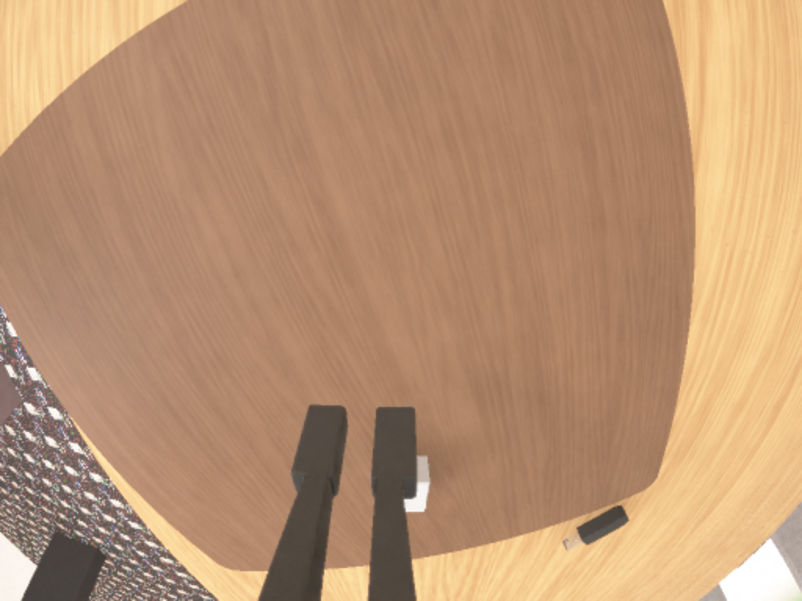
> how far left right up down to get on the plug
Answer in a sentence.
The in-plane displacement between the gripper axis and the plug amounts to 15.9 centimetres right and 18.9 centimetres down.
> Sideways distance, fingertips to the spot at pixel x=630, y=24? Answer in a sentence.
The left/right displacement of the spot at pixel x=630, y=24 relative to the tool tip is 9.7 centimetres right.
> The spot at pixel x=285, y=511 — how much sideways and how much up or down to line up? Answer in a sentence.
Centering the claw on the spot at pixel x=285, y=511 means moving it 6.4 centimetres left and 14.7 centimetres down.
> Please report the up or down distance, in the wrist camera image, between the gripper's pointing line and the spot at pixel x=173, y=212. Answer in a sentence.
Measured in the wrist cam image, the spot at pixel x=173, y=212's vertical distance from the end effector's aim line is 4.1 centimetres up.
